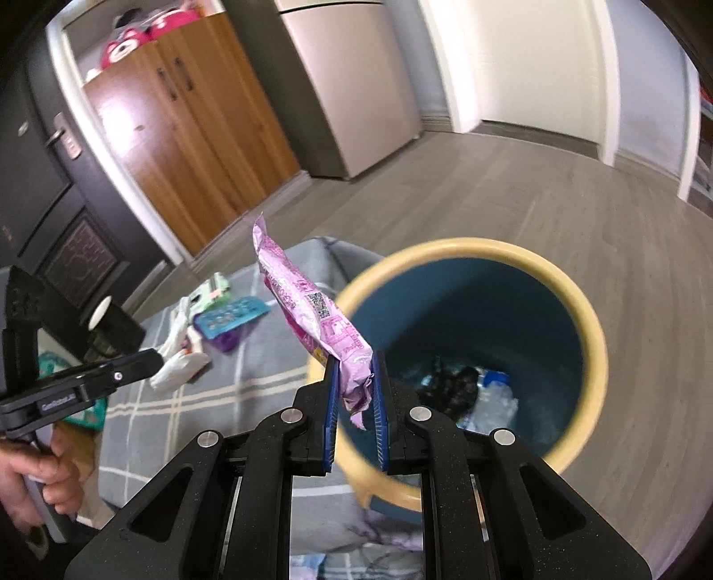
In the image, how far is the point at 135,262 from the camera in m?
1.099

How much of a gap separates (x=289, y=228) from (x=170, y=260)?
2.438ft

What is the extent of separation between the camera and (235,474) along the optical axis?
6.2cm

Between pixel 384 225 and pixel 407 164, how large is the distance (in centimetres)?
41.9

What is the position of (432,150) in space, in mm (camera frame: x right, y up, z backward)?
(332, 638, -1058)

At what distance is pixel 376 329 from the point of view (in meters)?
0.314

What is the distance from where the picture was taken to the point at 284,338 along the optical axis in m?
0.313

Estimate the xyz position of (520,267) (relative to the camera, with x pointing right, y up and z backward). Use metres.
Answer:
(0.164, 0.028, -0.240)

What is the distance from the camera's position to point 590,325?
166 millimetres

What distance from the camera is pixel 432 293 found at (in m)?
0.321

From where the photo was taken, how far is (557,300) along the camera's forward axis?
20.8 cm

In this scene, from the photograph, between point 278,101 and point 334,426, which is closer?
point 334,426

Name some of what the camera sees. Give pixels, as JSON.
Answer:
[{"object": "bin", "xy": [592, 339]}]

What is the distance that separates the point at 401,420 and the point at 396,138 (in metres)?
1.254

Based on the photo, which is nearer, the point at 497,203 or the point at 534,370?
the point at 534,370

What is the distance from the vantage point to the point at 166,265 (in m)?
1.220

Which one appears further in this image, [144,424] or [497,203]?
[497,203]

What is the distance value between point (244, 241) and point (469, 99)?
50.77 inches
